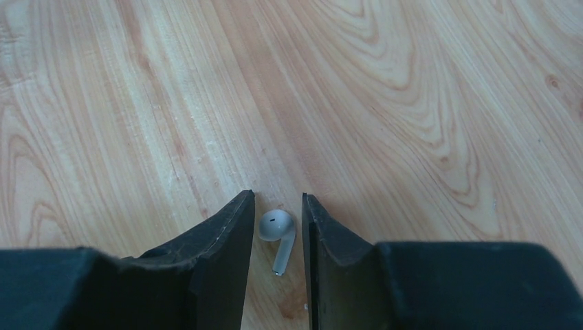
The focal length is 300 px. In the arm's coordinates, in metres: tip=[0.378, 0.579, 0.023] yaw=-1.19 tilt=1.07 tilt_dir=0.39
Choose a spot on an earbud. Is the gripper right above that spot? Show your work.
Earbud: pixel (277, 230)
Spot straight below the gripper: (277, 199)
Offset right in the picture ≈ 0.000 m
Offset up in the picture ≈ -0.015 m
Picture right, in the arm's axes = (cos(yaw), sin(yaw)) = (cos(-1.19), sin(-1.19)) = (0.372, -0.928)
Picture up, in the arm's axes = (-sin(yaw), cos(yaw)) = (0.928, 0.372)
Move = offset right × picture right + offset up × picture up = 0.000 × (0.372, -0.928) + (-0.015) × (0.928, 0.372) = (-0.014, -0.006) m
Target = tip + move = (0.378, 0.579) + (-0.014, -0.006) = (0.364, 0.573) m
Distance to move = √((-0.014)² + (-0.006)²) = 0.015 m
Lined up (within 0.02 m)? 0.015 < 0.02, so yes
